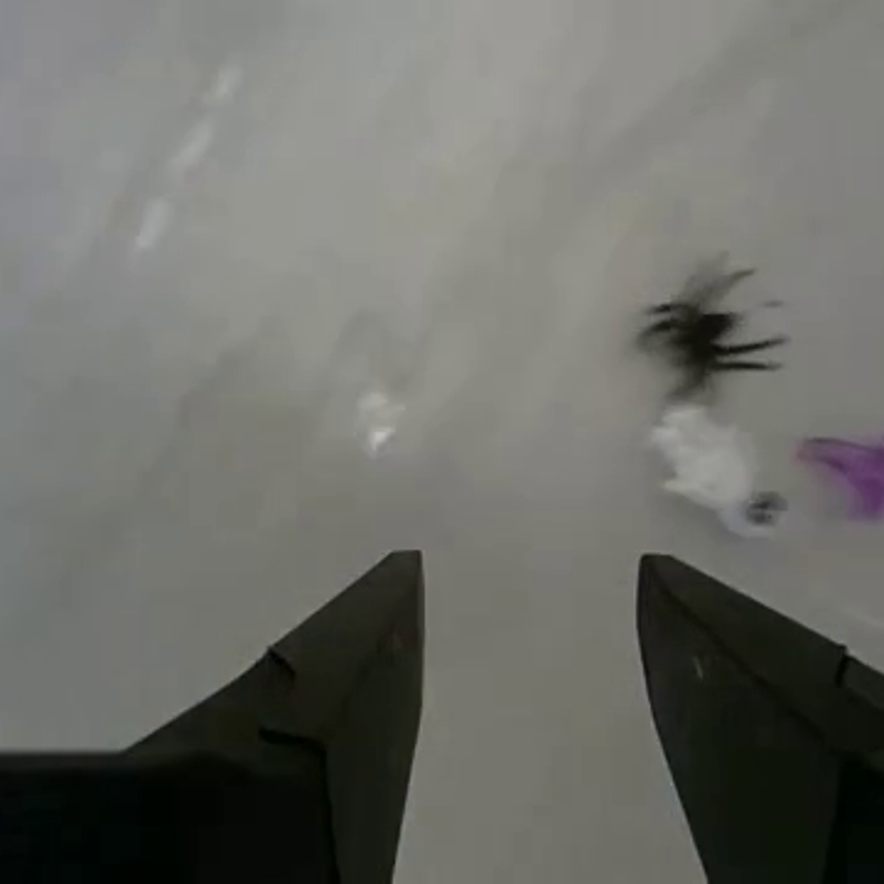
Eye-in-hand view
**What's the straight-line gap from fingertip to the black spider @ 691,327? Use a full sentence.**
The straight-line distance between the gripper tips and the black spider @ 691,327 is 3.7 inches.

